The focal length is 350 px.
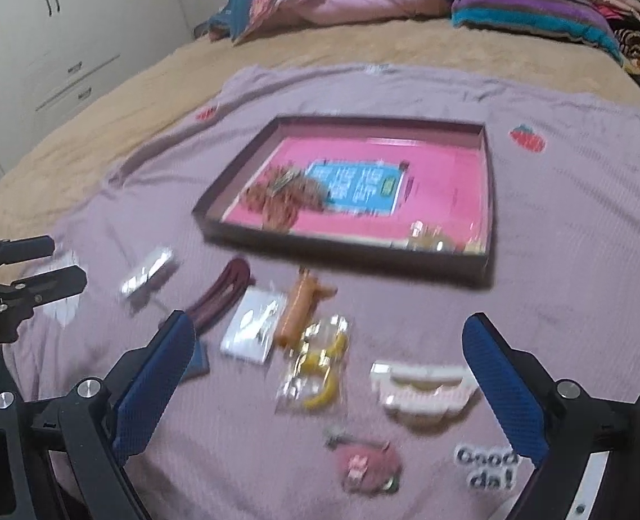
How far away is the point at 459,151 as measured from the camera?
41.3cm

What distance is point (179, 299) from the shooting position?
32.4 cm

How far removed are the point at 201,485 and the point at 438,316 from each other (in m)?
0.228

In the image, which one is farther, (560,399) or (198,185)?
(198,185)

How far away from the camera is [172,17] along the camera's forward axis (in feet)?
7.078

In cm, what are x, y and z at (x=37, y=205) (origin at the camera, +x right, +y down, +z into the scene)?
(-61.7, -9.7, 55.8)

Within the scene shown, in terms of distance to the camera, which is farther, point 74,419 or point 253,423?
point 253,423

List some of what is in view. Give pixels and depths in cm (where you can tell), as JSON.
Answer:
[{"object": "dark tray", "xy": [347, 252], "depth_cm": 30.6}, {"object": "maroon hair clip", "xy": [221, 294], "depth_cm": 31.1}, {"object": "pink clip", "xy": [364, 465], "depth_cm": 18.1}, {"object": "brown butterfly clip", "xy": [284, 195], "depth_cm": 37.4}, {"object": "orange spiral tie", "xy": [300, 308]}, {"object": "white card", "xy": [255, 322], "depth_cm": 28.3}]

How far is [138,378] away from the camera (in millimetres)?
78

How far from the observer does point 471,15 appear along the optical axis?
33.59 inches

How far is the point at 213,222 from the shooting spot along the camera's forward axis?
350mm

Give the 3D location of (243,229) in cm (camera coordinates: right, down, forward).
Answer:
(-7.7, -3.0, 33.9)

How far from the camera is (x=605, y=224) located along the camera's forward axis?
0.277m

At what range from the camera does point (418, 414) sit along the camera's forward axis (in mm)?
211

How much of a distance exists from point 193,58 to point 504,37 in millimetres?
1184

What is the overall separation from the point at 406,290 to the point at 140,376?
0.797 ft

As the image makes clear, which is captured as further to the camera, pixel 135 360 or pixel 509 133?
pixel 509 133

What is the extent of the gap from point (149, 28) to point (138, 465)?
2.913 metres
